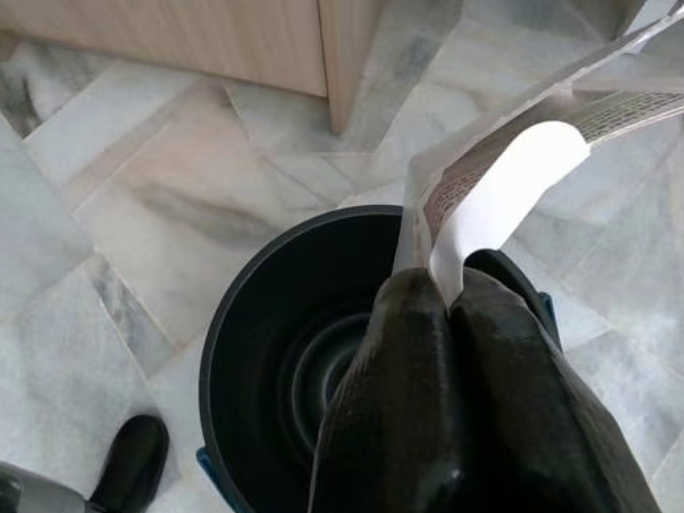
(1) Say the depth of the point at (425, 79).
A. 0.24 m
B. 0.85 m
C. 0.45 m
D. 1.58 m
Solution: B. 0.85 m
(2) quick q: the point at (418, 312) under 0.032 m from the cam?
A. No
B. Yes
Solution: A. No
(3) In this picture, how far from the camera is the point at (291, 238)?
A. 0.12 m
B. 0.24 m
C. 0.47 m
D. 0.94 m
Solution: C. 0.47 m
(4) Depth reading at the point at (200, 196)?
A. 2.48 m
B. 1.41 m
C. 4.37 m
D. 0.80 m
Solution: D. 0.80 m
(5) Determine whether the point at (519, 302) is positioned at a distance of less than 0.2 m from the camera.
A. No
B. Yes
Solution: B. Yes
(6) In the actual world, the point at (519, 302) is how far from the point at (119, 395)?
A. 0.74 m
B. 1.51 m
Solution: A. 0.74 m
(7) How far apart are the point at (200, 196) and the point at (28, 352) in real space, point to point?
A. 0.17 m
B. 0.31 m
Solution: B. 0.31 m
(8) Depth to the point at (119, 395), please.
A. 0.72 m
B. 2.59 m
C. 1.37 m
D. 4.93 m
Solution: A. 0.72 m
